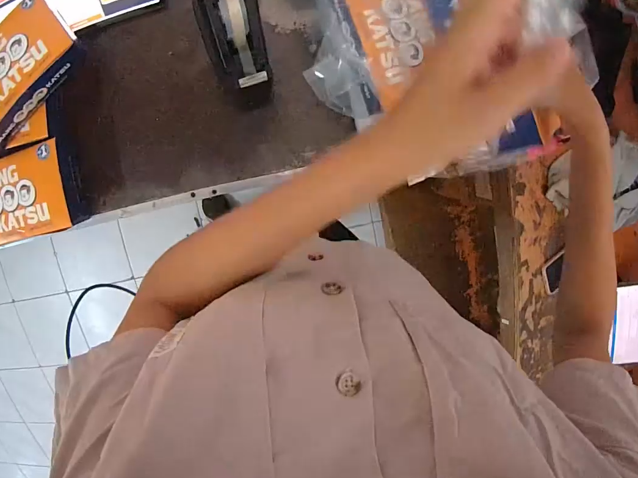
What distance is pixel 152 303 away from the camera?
0.847ft

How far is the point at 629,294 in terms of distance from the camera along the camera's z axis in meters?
0.649

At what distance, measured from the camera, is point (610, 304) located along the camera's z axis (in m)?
0.289

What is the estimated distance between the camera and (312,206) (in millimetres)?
214

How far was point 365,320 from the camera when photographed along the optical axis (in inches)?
8.91

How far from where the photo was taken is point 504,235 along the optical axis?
2.103 ft

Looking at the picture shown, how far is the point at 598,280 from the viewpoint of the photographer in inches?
11.23

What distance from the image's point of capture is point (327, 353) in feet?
0.663

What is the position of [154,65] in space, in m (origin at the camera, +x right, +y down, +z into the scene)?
(-0.216, -0.218, 0.415)

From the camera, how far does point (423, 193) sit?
50.20 inches

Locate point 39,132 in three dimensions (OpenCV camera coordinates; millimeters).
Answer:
(-333, -115, 342)
